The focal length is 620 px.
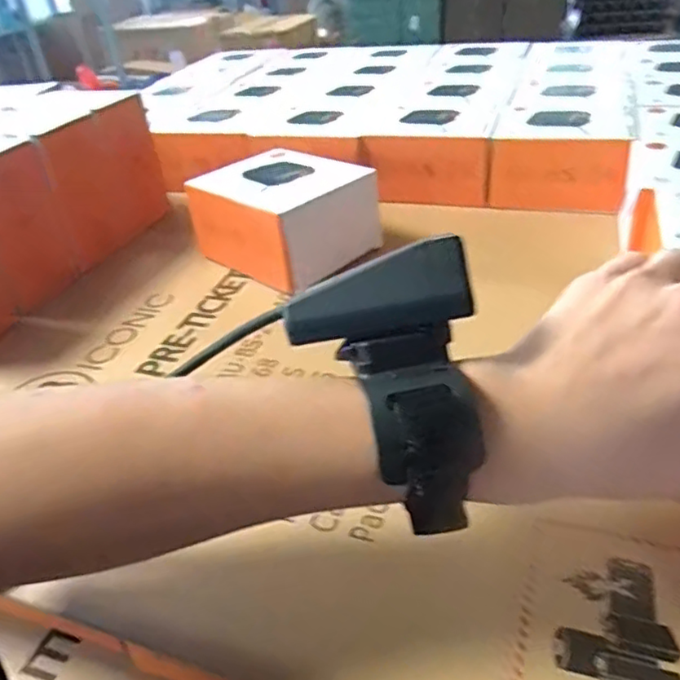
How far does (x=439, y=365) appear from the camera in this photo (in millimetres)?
227

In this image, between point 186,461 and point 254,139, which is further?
point 254,139

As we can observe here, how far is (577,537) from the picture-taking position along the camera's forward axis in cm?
27.2

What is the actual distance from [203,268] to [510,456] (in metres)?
0.34

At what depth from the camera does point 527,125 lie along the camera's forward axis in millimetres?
533

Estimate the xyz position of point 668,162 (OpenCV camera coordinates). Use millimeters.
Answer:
(233, -126, 443)

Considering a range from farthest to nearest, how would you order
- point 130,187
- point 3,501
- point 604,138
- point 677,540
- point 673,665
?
point 130,187
point 604,138
point 677,540
point 673,665
point 3,501

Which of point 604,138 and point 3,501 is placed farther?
point 604,138

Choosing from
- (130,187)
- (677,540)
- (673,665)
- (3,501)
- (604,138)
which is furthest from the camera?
(130,187)

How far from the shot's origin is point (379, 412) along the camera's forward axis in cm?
20.8

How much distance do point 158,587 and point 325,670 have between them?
81 millimetres

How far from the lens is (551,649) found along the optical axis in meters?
0.23

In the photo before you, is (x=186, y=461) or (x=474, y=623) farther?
(x=474, y=623)

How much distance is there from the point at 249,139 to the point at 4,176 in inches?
8.72

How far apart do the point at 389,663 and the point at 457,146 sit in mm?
416

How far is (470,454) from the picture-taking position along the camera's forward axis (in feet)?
0.68

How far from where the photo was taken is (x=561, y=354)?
0.23m

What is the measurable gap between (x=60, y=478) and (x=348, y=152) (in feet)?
1.38

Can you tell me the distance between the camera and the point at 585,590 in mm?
253

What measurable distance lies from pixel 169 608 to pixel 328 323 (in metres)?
0.14

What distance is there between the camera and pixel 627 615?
0.24 metres

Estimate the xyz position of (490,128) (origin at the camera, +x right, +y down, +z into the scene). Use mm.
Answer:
(128, -181, 533)

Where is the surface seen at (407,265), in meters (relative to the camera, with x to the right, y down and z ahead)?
(0.025, -0.027, 0.228)
